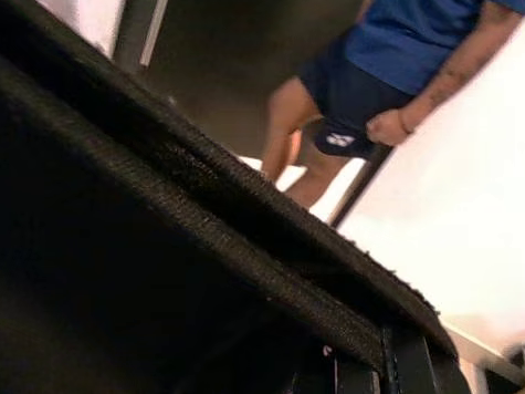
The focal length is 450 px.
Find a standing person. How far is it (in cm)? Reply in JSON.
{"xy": [416, 30], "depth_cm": 91.1}
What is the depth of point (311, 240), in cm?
7.8
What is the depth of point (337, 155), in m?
1.127
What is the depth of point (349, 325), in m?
0.076
